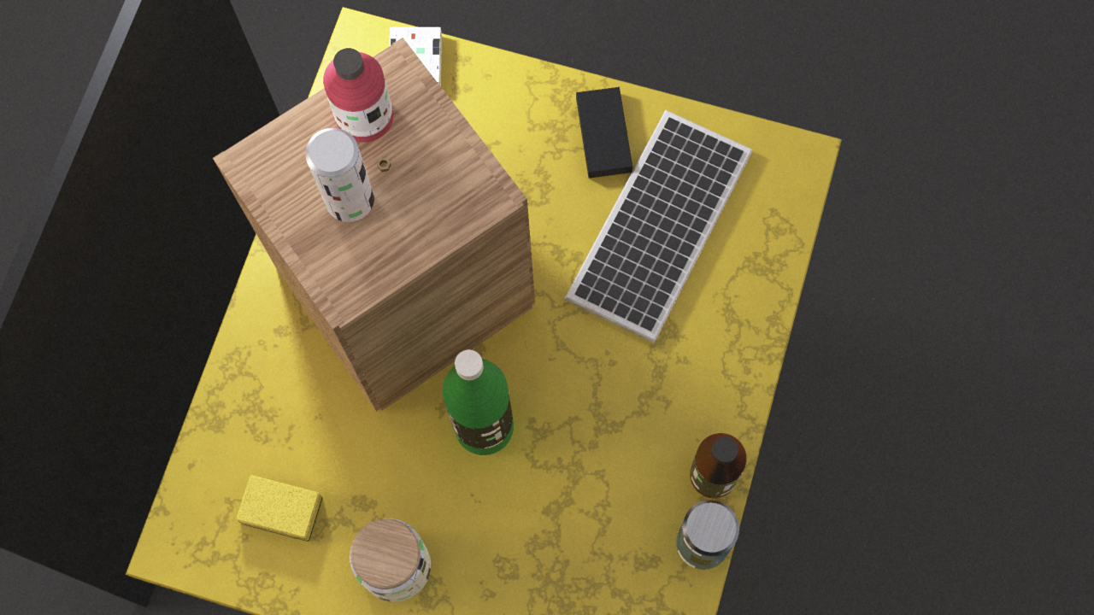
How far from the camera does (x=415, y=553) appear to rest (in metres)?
1.75

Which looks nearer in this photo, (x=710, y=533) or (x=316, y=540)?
(x=710, y=533)

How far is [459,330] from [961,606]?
1.23 meters

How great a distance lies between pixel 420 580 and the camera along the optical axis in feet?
5.92

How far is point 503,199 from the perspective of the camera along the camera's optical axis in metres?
1.62

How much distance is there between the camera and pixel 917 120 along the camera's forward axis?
289.4 cm

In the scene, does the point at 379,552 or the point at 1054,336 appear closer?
the point at 379,552

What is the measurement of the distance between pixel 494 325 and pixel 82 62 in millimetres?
1431

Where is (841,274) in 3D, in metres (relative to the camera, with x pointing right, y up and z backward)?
(0.549, 0.061, -2.801)

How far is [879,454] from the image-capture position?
8.846ft

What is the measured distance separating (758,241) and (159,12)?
0.85m

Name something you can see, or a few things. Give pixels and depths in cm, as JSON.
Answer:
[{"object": "can", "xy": [707, 534], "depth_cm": 175.0}, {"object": "jar", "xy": [390, 559], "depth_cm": 175.2}]

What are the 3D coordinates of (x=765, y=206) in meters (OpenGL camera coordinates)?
(0.291, 0.135, -2.003)

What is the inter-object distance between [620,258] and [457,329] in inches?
10.17

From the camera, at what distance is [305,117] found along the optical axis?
1.65 m

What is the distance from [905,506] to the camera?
8.751ft

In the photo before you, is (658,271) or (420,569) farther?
(658,271)

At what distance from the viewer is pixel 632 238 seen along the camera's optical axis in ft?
6.48
